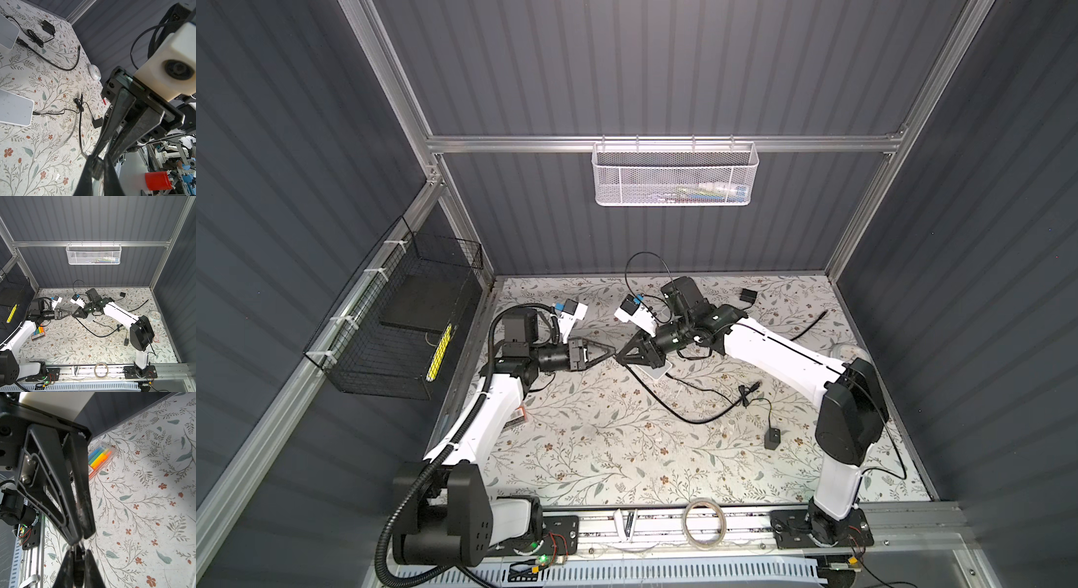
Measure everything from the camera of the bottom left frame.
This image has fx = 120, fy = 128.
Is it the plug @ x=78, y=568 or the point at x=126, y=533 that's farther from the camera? The point at x=126, y=533
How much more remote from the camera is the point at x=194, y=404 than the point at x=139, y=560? 129 mm
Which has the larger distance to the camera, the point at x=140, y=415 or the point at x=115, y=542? The point at x=140, y=415
